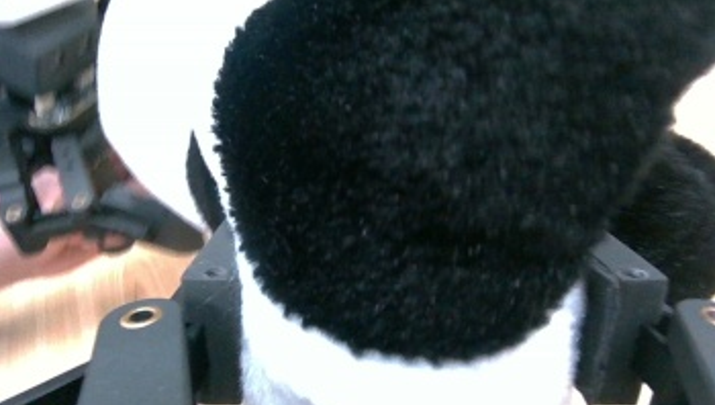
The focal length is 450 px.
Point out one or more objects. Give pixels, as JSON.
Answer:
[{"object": "plush", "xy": [423, 164]}]

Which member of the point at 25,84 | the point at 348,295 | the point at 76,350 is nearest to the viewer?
the point at 348,295

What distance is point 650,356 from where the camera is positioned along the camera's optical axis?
70 mm

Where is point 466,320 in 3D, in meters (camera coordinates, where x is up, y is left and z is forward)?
(-0.017, -0.016, 0.063)

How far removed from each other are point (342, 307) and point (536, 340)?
0.100 feet

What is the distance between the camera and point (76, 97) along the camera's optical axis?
0.22 meters

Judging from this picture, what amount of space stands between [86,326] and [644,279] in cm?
36.1

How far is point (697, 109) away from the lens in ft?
1.03

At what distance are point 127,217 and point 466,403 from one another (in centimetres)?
18.4

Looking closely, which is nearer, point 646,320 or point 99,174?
point 646,320

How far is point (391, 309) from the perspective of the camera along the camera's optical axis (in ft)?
0.21

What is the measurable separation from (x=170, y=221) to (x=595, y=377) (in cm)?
17.8

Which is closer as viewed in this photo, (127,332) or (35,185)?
(127,332)

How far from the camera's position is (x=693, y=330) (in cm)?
6.3

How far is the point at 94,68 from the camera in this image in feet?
0.76

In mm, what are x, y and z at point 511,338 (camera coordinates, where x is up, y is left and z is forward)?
(-20, -23, 66)

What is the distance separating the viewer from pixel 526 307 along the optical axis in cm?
6.4

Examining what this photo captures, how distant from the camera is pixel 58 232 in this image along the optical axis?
0.20 meters
